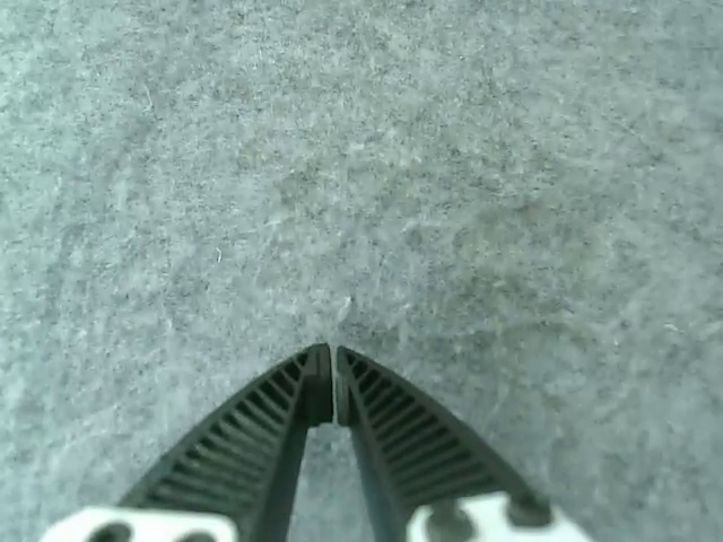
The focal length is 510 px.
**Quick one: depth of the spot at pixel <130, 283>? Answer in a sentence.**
The spot at pixel <130, 283> sits 6.7in from the camera.

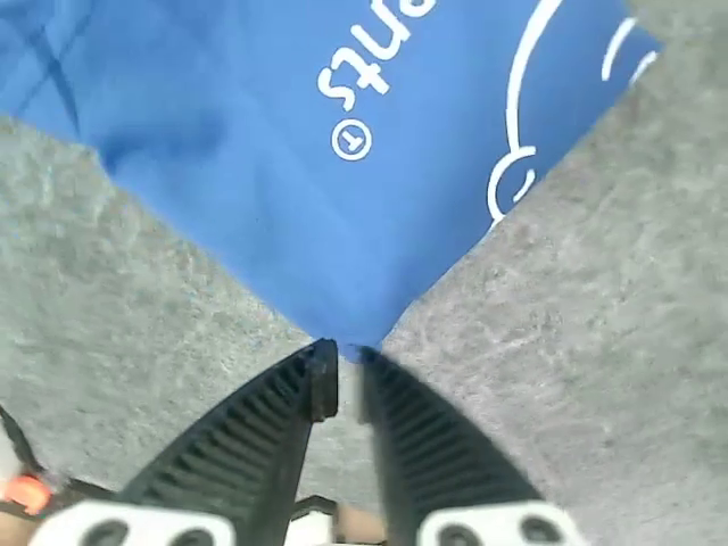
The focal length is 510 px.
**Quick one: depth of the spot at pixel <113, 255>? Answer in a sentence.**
The spot at pixel <113, 255> sits 8.0in from the camera.

